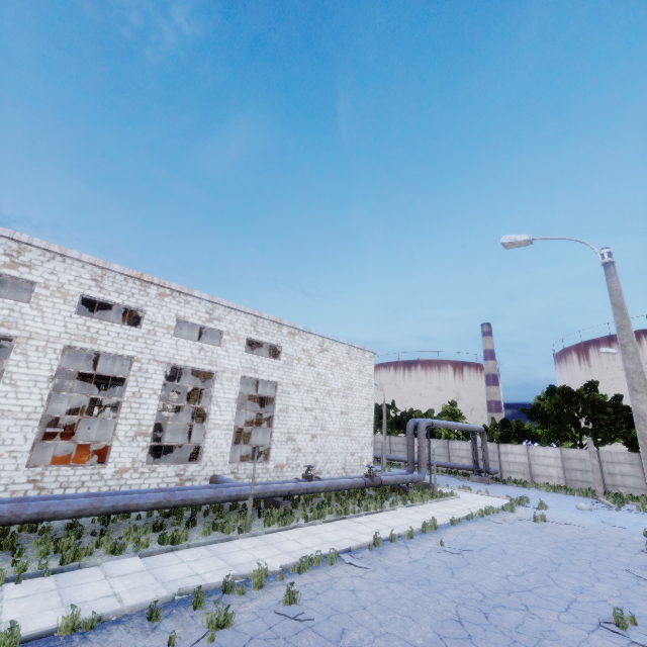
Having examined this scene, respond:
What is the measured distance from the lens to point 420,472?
24.4 meters

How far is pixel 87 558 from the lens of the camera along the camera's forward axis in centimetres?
948

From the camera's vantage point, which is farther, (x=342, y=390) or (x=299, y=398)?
(x=342, y=390)

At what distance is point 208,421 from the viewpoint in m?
18.5

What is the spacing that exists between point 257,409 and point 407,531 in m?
14.4

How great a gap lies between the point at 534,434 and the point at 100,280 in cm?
4743

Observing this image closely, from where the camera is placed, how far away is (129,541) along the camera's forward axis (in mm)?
10945

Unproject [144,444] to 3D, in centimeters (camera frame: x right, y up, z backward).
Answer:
(-892, -600, -1608)

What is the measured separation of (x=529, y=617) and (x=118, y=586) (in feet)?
33.0

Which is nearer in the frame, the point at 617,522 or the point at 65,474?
the point at 65,474

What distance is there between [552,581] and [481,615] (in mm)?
3985

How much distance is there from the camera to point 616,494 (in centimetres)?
2803

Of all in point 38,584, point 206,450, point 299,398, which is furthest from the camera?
point 299,398

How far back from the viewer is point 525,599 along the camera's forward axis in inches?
341

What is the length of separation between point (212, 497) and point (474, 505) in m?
16.4

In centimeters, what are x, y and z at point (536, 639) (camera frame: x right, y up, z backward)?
(458, -680, -696)

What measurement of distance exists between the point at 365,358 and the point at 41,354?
72.3 ft

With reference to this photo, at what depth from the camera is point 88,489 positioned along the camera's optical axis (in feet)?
46.9

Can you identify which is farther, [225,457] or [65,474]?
[225,457]

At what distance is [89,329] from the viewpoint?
15.4 meters

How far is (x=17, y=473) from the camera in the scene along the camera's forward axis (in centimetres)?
1291

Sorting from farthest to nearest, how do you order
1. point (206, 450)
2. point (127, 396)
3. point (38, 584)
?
point (206, 450)
point (127, 396)
point (38, 584)

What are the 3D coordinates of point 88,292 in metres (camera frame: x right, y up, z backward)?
(-11.40, 1.50, -15.69)
